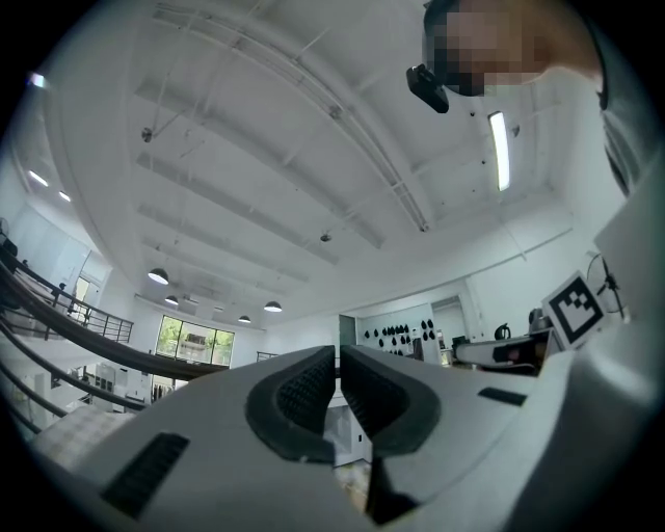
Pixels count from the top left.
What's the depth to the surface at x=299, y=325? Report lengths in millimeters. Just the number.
5297
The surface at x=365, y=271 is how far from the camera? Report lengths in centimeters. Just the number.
398
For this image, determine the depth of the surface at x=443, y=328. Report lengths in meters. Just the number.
4.55
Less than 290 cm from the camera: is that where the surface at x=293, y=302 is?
No.
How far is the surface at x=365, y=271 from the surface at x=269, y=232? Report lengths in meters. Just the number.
2.56
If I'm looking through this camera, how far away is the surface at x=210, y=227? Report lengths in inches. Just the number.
126
